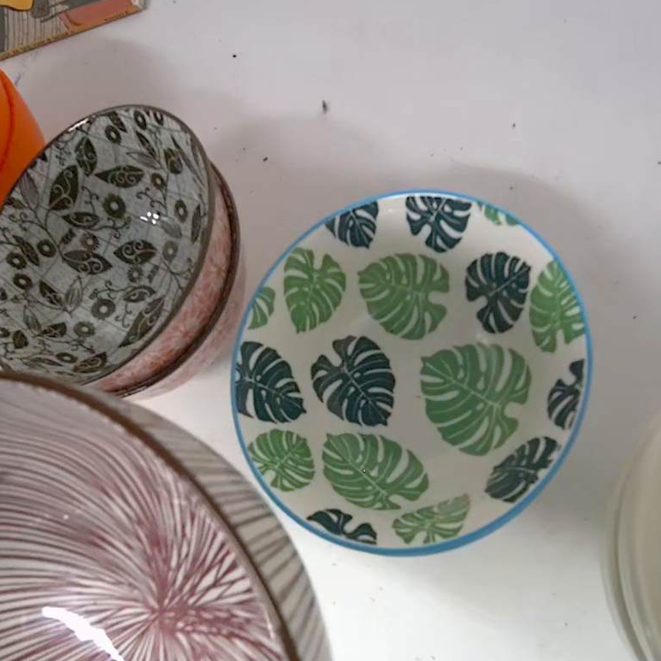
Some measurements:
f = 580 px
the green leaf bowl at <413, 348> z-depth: 24 cm.
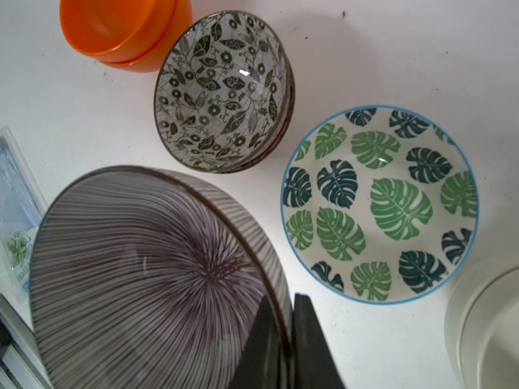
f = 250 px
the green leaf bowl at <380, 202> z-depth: 21 cm.
